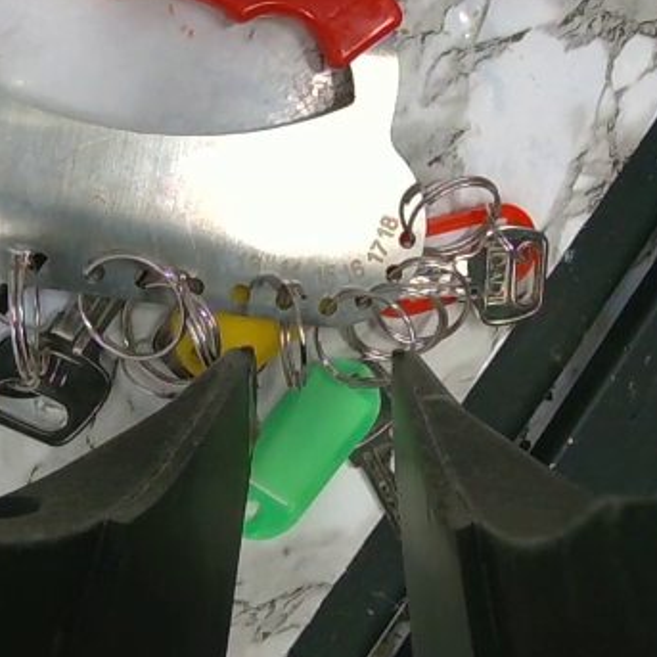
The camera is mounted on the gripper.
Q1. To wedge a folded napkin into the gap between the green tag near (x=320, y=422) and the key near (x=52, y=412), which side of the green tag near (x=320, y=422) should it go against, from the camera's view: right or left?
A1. left

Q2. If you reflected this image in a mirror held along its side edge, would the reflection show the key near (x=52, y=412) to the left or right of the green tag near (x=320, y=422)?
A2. right

